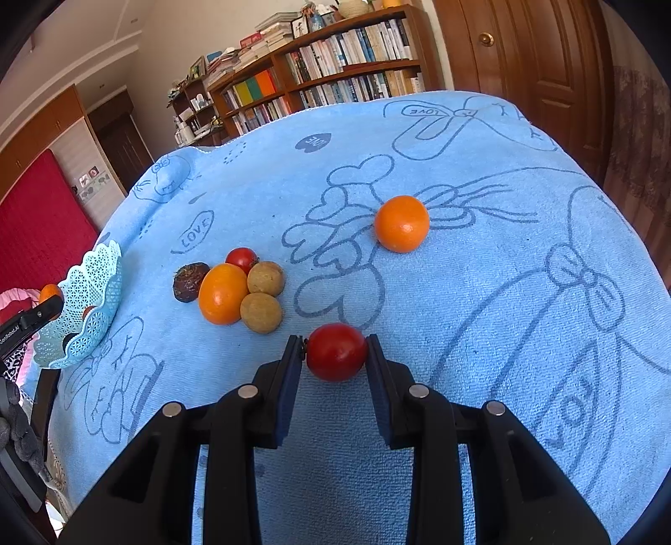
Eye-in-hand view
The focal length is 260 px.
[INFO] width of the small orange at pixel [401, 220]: 3.6 centimeters
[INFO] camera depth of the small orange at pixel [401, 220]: 15.8 centimeters
